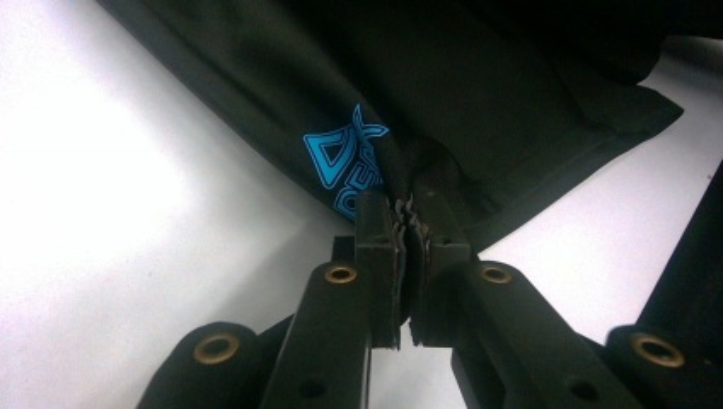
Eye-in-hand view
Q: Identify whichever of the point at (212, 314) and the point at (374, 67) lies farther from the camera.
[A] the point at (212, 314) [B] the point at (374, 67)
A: B
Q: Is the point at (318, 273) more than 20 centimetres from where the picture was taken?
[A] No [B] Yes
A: A
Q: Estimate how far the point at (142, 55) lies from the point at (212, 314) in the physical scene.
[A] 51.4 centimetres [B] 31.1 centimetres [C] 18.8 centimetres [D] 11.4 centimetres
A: D
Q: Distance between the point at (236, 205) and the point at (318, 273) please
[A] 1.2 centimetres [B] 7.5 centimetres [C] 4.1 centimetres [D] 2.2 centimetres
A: B
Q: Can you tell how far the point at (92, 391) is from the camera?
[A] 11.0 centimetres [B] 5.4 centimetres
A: A
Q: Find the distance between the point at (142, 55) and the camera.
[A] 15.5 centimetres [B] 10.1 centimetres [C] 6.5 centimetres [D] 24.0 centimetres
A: A
